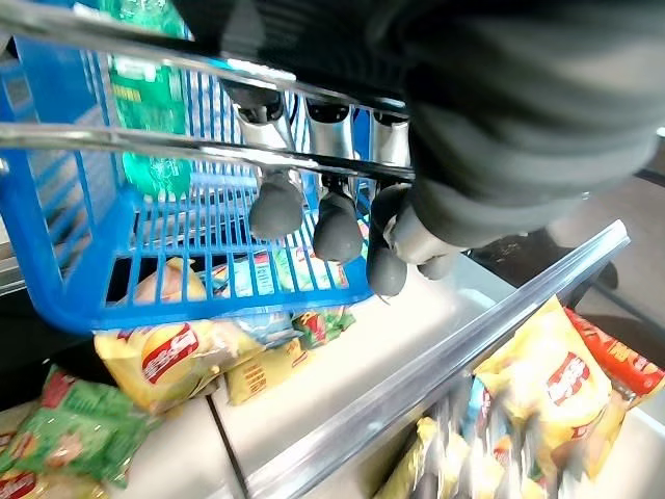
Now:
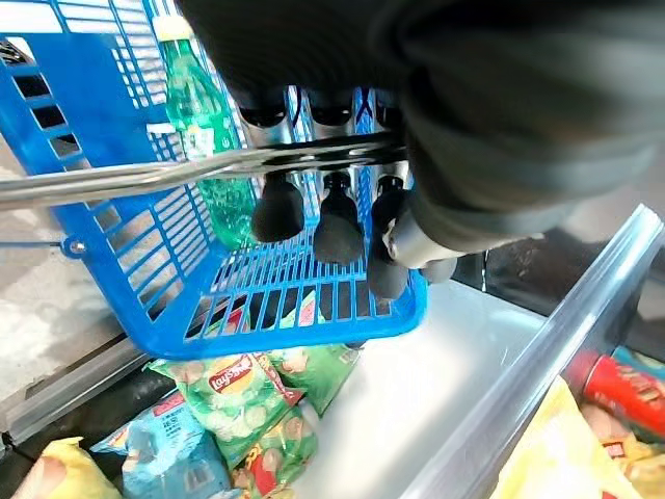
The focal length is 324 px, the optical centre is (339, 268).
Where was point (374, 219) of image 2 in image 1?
on the gripper
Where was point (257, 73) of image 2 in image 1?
on the gripper
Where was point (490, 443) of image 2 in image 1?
[512, 311]
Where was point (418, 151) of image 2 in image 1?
on the gripper
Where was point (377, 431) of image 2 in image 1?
[383, 332]
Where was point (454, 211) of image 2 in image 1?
on the gripper
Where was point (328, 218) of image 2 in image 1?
on the gripper
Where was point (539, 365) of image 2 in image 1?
[543, 284]
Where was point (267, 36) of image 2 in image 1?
on the gripper
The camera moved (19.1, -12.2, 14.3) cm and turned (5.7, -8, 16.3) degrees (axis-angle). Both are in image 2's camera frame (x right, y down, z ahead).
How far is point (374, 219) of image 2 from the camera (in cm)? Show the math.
Match in image 1: it moves with the camera, so can't triangulate
Estimated depth ≈ 12.5 cm
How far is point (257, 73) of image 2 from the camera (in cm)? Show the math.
Match in image 1: it moves with the camera, so can't triangulate
Estimated depth ≈ 7.6 cm
